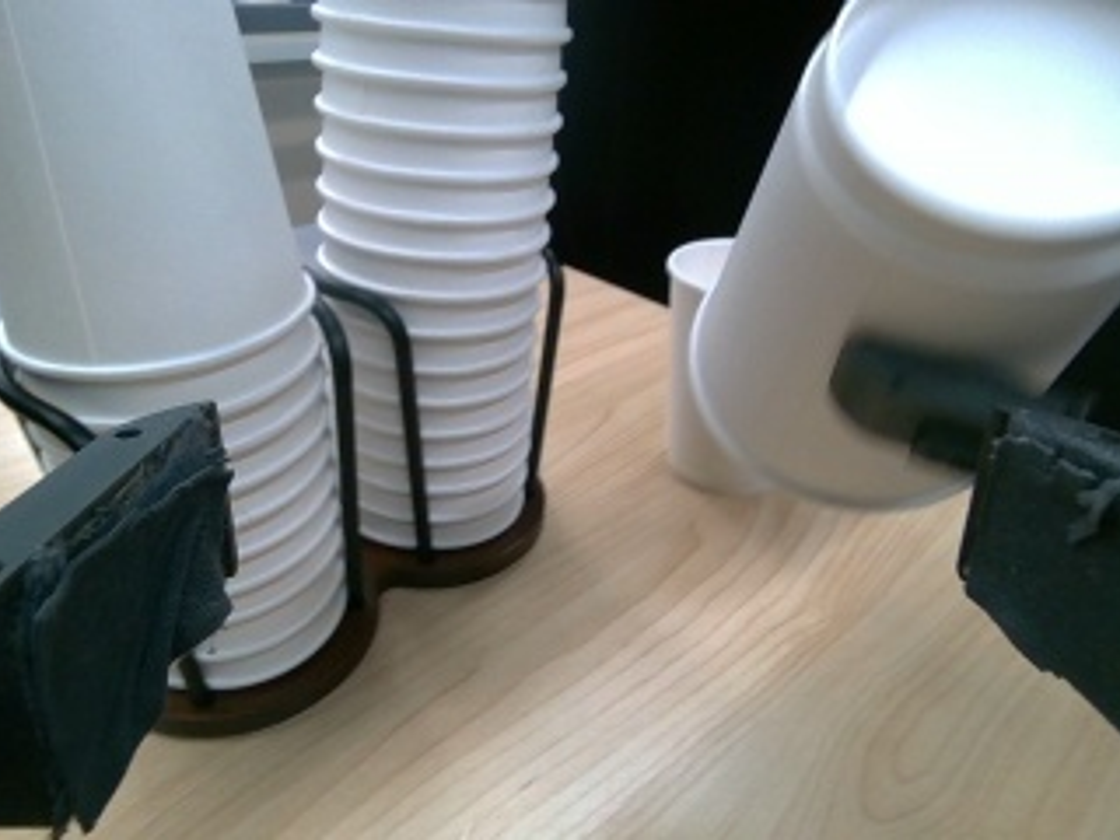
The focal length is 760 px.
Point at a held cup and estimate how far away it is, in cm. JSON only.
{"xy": [981, 246], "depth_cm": 11.9}
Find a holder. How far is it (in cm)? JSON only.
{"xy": [411, 435], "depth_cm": 28.5}
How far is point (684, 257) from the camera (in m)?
0.37
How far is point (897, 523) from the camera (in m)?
0.37
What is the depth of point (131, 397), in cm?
19.3
